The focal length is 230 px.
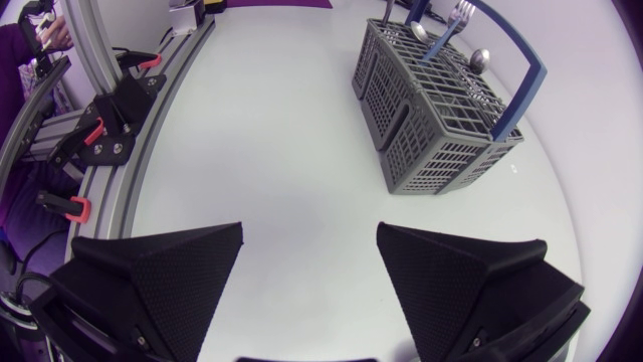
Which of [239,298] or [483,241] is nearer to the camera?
[483,241]

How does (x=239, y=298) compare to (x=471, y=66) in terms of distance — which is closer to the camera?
(x=239, y=298)

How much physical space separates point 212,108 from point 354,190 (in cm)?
22.6

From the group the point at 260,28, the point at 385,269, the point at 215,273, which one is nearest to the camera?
the point at 215,273

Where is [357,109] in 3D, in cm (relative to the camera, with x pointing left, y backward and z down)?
(-6.7, -33.0, -9.0)

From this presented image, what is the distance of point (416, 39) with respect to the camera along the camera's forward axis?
0.244 m

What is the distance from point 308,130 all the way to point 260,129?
0.063 meters

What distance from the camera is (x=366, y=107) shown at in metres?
0.315

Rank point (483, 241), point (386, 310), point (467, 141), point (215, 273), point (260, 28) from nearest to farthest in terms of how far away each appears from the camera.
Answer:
point (483, 241), point (215, 273), point (467, 141), point (386, 310), point (260, 28)

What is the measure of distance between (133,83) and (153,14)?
1.335m

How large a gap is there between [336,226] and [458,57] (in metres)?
0.284

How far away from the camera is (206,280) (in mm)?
64

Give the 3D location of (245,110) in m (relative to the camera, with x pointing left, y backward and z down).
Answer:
(0.093, -0.303, -0.083)

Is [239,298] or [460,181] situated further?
[460,181]

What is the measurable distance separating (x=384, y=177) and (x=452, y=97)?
0.127 meters

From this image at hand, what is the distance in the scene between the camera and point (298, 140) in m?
0.285

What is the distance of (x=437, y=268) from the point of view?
56mm

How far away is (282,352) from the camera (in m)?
0.157

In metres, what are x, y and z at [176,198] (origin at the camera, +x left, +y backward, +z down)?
(0.153, -0.223, 0.033)

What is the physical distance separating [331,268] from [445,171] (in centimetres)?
15.6

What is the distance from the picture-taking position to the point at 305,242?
21.8 cm

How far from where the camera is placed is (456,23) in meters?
0.175

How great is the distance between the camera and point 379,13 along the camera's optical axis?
0.631m
